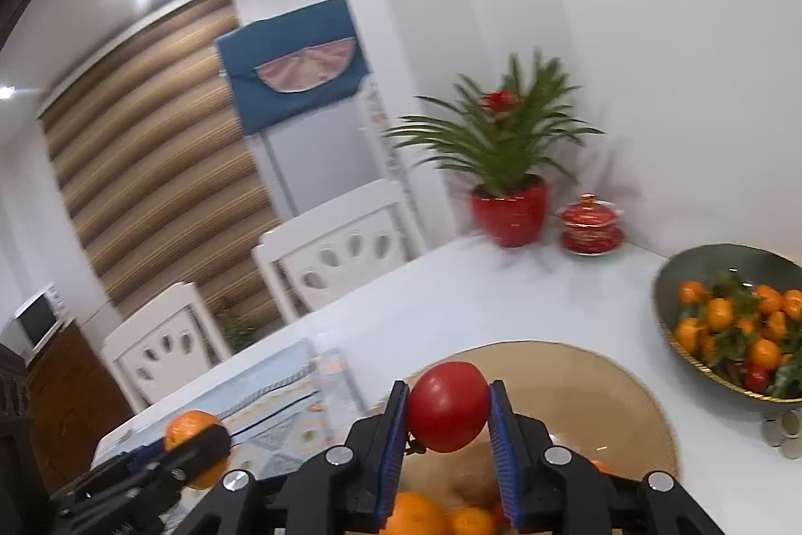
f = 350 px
<question>Is the red tomato @ column 447, row 410 more than 2 centimeters in width?</question>
<answer>Yes.</answer>
<question>dist the red tomato @ column 447, row 410 to the potted plant @ column 506, row 132 (cm)?</question>
<answer>Somewhere around 52.8 centimeters.</answer>
